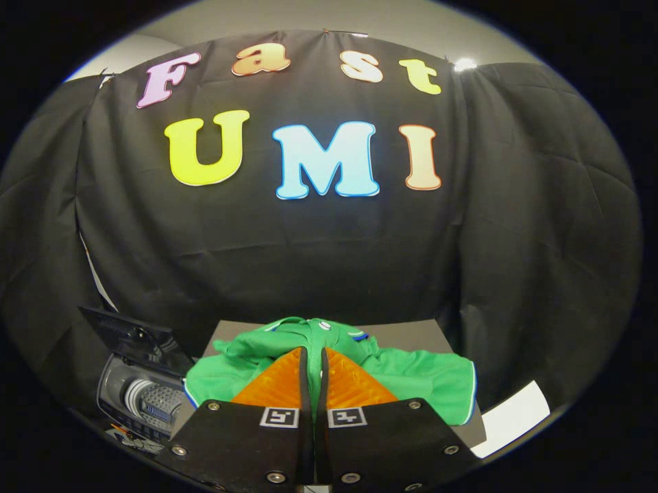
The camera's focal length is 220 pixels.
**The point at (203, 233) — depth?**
about 713 millimetres

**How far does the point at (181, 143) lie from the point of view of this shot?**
about 593 millimetres

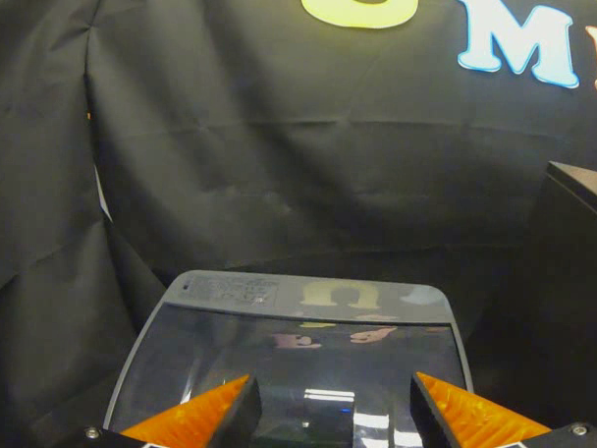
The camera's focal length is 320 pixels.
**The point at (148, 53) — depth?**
about 536 millimetres

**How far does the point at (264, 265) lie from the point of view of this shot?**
about 807 millimetres

